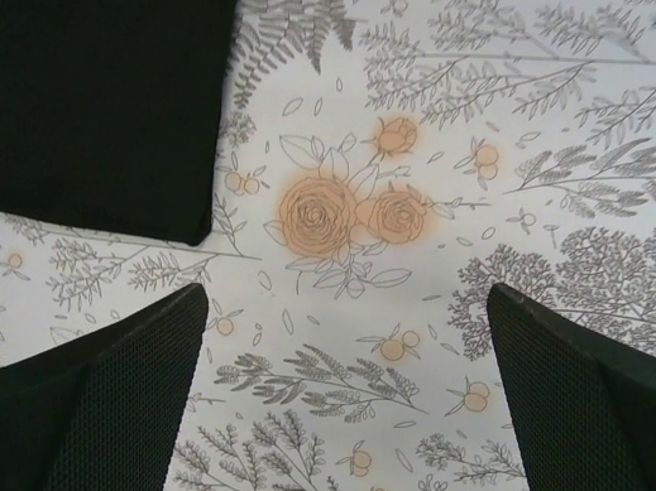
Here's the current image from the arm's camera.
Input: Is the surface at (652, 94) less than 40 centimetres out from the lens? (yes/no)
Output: Yes
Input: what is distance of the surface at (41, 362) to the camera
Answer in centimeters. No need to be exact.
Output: Roughly 9 centimetres
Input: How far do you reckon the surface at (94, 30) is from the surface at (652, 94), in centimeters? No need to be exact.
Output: Roughly 28 centimetres
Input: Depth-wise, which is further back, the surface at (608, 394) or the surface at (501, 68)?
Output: The surface at (501, 68)
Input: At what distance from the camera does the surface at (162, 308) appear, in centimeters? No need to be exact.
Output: Roughly 12 centimetres
